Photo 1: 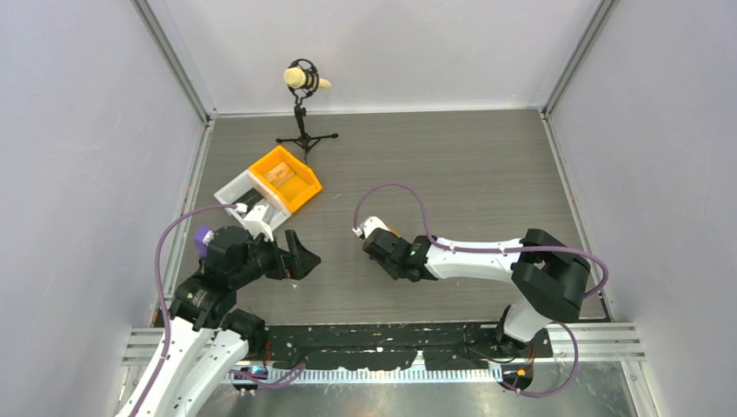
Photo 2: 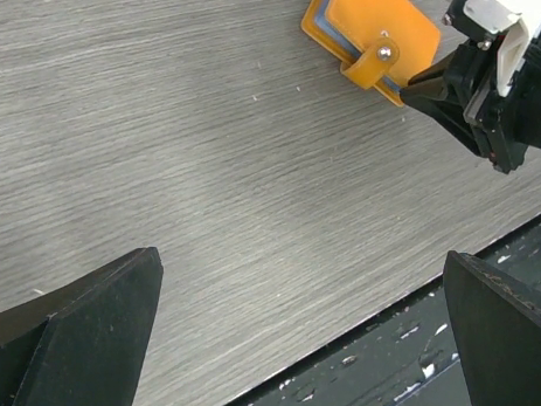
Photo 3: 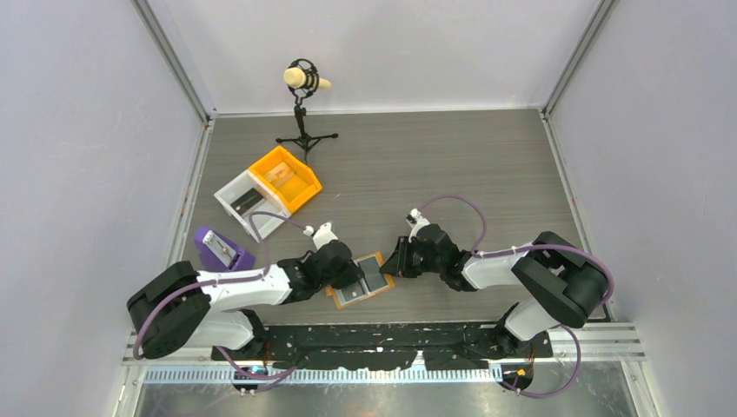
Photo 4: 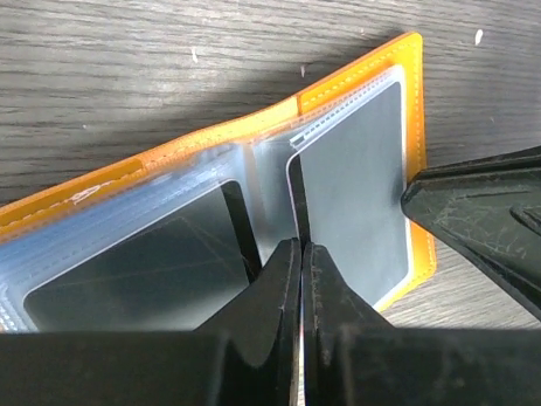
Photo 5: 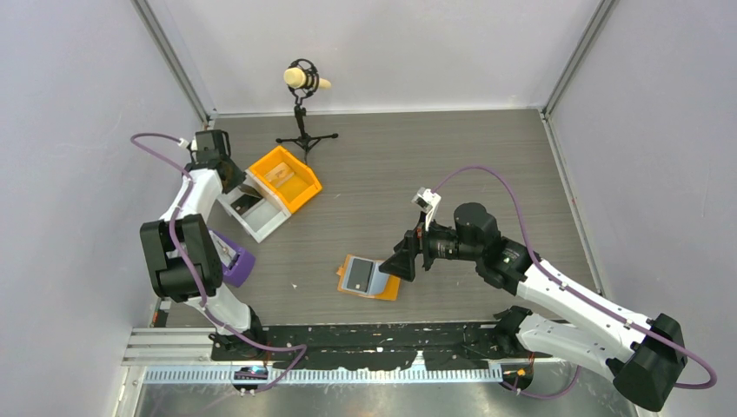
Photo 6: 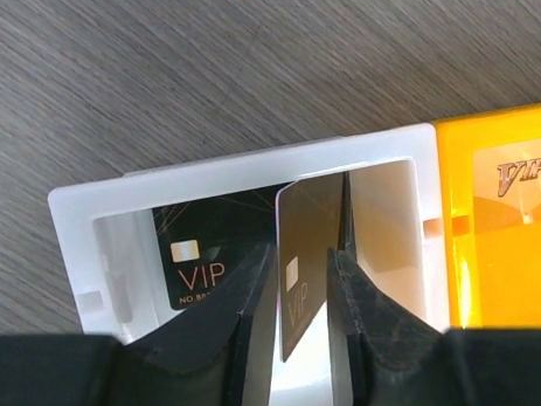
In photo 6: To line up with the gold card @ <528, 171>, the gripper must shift right.
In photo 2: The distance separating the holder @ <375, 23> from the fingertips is 25 centimeters.
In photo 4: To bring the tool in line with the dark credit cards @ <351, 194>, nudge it right.
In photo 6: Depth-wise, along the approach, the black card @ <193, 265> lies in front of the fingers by 4 centimeters.
